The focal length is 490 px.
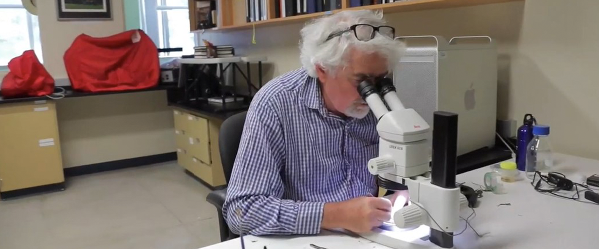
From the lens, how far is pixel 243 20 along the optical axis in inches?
137

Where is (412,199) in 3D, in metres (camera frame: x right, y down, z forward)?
(0.24, 0.16, 1.03)

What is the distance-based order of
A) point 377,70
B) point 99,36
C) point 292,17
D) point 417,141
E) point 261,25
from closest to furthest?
point 417,141
point 377,70
point 292,17
point 261,25
point 99,36

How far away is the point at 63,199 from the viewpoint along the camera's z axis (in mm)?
3576

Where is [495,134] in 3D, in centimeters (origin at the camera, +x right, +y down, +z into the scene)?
(81, 4, 201)

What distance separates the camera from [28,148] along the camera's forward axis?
3621 millimetres

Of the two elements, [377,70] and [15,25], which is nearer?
[377,70]

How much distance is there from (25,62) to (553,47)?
11.4 feet

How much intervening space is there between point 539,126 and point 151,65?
10.9 feet

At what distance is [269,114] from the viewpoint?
1.28m

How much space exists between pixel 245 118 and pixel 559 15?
125 centimetres

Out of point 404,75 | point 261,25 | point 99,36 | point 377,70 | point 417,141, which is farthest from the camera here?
point 99,36

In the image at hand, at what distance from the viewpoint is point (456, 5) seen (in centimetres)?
214

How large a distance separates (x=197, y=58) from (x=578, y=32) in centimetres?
264

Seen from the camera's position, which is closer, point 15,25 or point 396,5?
point 396,5

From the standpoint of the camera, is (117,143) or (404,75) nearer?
(404,75)

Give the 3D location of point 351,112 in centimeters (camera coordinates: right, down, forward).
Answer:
(14, -3, 133)

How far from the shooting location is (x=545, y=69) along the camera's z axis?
1911 millimetres

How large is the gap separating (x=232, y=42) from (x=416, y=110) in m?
2.54

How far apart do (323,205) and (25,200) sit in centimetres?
325

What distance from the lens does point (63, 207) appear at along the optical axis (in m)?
3.39

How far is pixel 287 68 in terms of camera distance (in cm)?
342

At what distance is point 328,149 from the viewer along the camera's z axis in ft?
4.47
